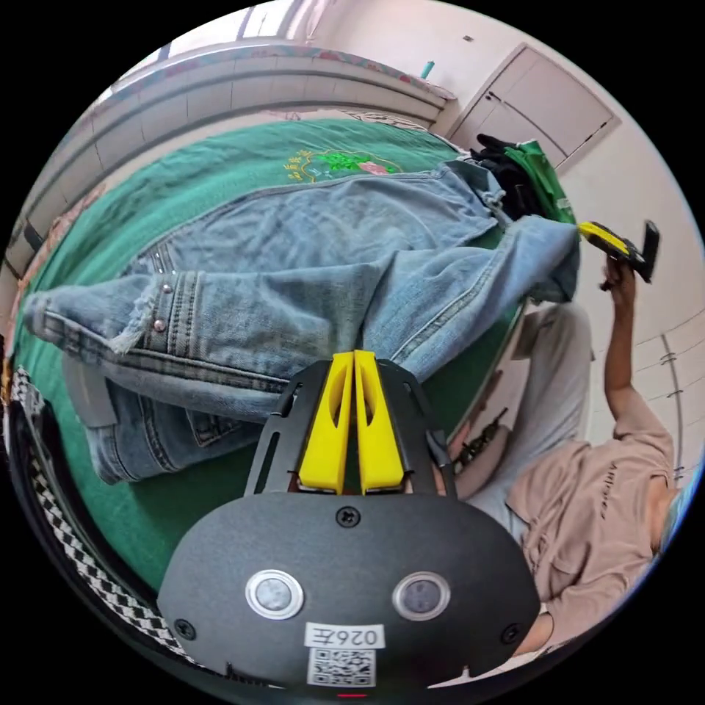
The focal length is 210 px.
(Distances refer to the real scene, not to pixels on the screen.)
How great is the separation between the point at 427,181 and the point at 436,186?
2.5cm

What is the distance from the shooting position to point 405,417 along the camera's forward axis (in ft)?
0.270

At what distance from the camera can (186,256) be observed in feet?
0.591

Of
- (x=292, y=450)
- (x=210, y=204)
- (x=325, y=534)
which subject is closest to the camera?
(x=325, y=534)

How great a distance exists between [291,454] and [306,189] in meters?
0.364

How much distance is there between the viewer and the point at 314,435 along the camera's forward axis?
0.246 ft

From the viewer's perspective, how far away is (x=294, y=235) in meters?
0.225

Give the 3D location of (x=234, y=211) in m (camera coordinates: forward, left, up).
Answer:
(0.211, 0.163, 0.197)

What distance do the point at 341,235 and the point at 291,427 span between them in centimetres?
25.3

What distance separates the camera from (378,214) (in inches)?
11.25

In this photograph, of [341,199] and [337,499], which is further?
[341,199]

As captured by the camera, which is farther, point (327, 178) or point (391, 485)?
point (327, 178)

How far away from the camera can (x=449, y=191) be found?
0.386 meters

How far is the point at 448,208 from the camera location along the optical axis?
0.347 m

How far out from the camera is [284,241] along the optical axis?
0.719 ft

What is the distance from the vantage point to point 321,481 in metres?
0.060

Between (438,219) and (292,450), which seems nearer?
(292,450)

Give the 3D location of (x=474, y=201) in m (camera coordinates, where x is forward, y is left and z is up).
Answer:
(0.383, -0.305, 0.396)

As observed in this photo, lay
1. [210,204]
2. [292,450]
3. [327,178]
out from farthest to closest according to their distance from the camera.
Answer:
[327,178] > [210,204] > [292,450]

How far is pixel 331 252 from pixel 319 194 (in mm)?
136

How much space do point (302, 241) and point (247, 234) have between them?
71 mm

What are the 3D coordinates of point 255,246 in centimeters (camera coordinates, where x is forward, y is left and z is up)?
(20.8, 11.7, 13.1)

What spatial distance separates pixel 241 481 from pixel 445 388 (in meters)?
0.241
